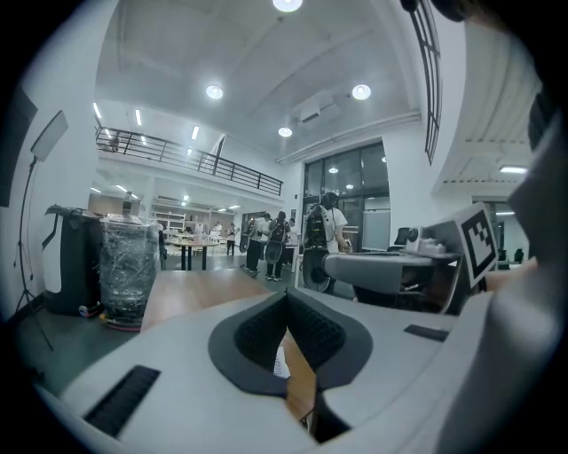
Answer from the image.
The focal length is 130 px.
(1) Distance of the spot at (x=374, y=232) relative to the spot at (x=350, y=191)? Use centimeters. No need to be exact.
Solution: About 174 cm
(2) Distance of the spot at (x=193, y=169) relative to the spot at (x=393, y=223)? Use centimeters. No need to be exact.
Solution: About 621 cm
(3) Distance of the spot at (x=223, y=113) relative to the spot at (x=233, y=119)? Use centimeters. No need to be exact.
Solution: About 48 cm
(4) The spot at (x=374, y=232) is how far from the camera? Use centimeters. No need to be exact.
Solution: About 391 cm
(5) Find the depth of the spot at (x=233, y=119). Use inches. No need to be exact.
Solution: About 162 in
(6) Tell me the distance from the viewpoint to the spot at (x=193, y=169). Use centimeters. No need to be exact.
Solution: About 348 cm
